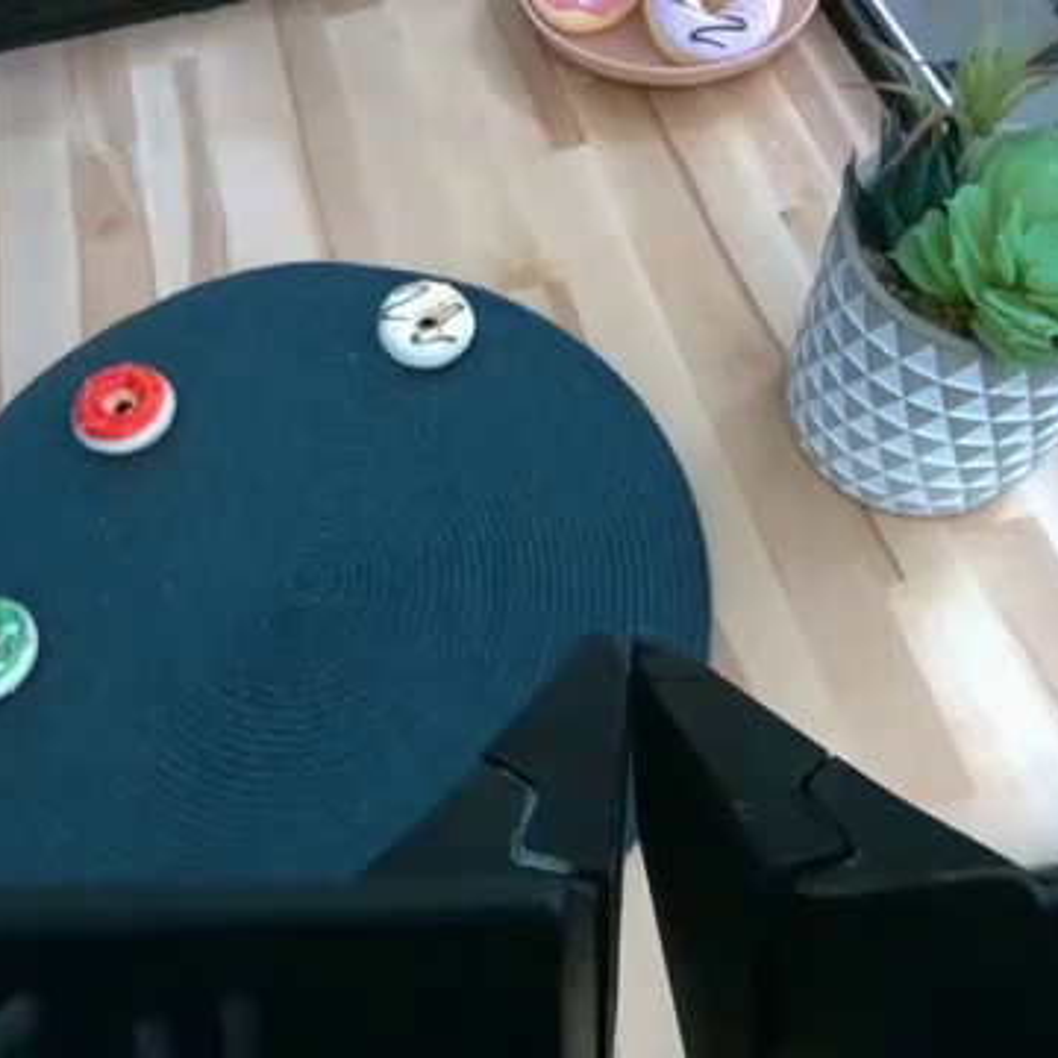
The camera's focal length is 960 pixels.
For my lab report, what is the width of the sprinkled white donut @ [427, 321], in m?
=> Looks like 0.048 metres.
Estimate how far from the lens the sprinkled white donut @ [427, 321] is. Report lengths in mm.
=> It's roughly 492 millimetres from the lens.
